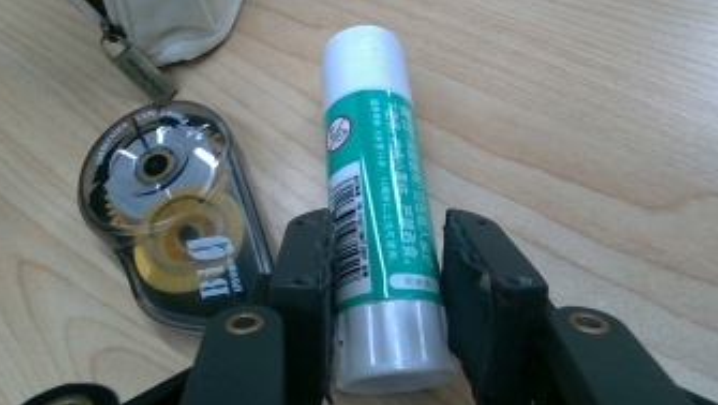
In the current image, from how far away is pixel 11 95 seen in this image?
18.8 cm

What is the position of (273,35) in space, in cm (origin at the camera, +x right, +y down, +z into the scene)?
(-3.3, -6.3, 17.8)

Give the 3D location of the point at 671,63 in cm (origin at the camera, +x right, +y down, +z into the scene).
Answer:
(9.3, -4.2, 14.2)

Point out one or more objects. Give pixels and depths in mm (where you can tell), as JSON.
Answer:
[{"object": "green-and-white glue stick", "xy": [376, 178], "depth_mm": 96}, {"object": "clear correction-tape dispenser", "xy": [163, 211]}]

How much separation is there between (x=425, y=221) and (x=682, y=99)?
0.094m

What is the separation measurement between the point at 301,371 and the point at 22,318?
0.109 metres

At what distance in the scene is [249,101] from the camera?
0.163 metres

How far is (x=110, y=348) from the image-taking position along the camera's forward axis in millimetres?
124

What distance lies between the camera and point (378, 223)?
92 millimetres

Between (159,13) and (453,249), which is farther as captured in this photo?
(159,13)

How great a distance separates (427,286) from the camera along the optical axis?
0.088 metres

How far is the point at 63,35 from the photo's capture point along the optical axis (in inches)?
7.98

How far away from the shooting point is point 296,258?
0.079m

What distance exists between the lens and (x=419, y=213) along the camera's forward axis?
95 mm

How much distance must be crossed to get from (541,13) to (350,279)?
124 millimetres

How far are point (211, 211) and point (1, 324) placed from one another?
7.4 centimetres

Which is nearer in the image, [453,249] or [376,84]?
[453,249]
